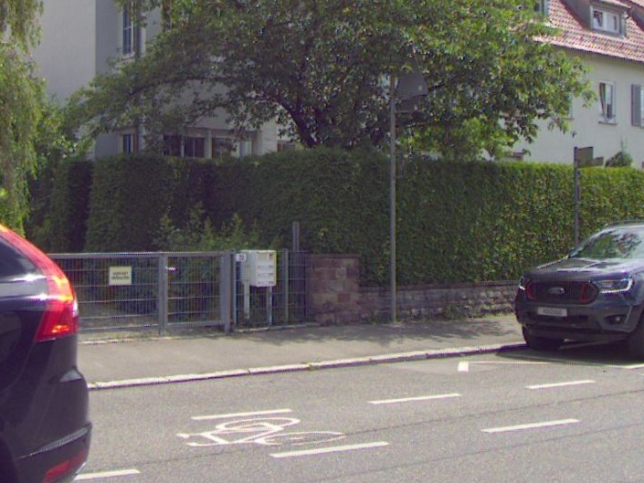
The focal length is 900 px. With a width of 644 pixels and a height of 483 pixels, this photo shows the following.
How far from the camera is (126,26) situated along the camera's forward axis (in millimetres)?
20268

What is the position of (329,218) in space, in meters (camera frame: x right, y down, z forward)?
(0.08, -0.34, 14.16)

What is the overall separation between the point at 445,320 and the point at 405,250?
1458 millimetres

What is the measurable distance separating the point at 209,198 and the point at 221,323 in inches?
152

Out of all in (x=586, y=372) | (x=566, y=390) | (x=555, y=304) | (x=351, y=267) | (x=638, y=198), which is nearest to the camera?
(x=566, y=390)

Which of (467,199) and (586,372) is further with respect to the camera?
(467,199)

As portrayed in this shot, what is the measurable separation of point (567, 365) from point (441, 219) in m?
5.38

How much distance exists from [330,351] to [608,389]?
3397 mm

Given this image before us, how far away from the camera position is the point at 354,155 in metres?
14.6

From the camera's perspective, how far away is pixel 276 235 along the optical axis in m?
14.4

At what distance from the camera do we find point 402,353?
11924 millimetres

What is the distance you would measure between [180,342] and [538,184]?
9.06 m

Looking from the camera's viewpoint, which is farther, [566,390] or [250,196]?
[250,196]

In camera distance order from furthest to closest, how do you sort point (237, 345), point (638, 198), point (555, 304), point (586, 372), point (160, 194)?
point (638, 198) > point (160, 194) > point (555, 304) > point (237, 345) > point (586, 372)

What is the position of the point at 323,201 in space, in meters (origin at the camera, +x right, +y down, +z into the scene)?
(-0.01, -0.61, 14.12)

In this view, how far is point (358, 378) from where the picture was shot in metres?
9.58

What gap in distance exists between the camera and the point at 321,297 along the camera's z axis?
13.7 m

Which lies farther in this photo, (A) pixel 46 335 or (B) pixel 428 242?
(B) pixel 428 242

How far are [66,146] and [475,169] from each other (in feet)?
26.6

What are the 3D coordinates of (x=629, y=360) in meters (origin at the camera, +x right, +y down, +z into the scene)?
(3.62, 1.36, 11.55)

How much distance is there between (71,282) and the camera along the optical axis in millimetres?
3768

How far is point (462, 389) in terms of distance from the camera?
9210 millimetres

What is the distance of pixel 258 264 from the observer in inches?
515
